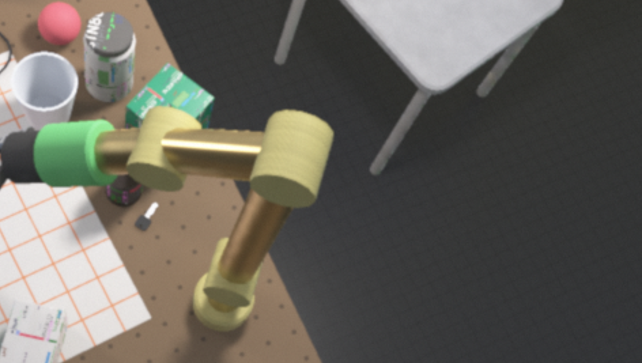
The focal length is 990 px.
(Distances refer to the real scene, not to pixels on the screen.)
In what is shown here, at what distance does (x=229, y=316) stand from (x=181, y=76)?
328 millimetres

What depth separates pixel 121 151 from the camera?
98.6cm

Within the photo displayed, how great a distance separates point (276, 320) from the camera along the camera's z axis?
132.2cm

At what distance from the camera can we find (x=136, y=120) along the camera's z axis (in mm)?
1305

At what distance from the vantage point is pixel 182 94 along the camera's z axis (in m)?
1.31

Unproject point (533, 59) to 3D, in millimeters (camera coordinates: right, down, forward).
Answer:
(565, -325, 2716)

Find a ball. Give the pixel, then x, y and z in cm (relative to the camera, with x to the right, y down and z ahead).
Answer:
[59, 23], at (-36.6, -22.2, 136.8)

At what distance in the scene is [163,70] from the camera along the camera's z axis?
1324mm

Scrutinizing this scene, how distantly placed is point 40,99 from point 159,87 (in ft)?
0.63

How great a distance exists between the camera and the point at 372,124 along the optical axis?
2541mm

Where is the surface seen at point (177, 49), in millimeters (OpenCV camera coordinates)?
(-366, -337, 2513)

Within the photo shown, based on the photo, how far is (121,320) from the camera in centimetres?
127.8

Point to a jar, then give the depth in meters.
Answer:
(109, 56), 1.281 meters

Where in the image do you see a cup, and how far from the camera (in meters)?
(45, 89), 1.367 meters

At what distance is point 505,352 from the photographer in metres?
2.37
